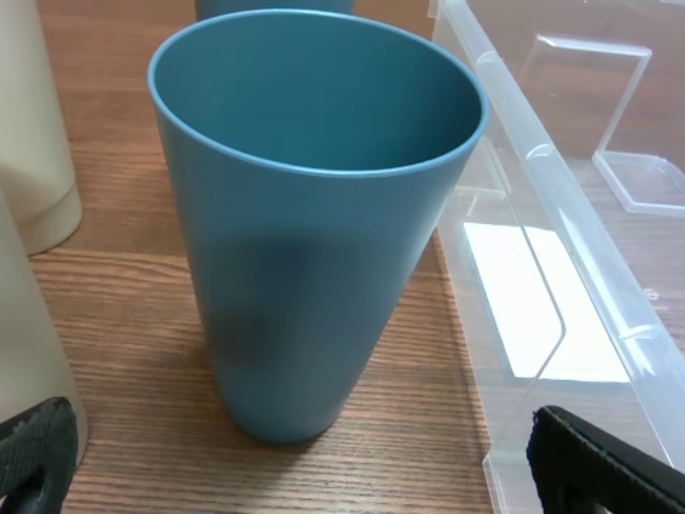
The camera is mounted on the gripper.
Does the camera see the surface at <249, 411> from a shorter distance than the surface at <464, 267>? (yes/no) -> yes
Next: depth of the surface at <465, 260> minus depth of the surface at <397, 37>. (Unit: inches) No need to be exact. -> Depth difference is 5 in.
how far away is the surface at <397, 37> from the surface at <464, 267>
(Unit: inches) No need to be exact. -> Close to 6 in.
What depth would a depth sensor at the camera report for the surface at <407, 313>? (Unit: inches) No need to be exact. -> 11 in from the camera.
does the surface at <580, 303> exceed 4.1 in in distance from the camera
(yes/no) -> yes
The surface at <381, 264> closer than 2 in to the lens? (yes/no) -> no
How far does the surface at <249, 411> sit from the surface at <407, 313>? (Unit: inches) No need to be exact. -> Straight line: 5 in.
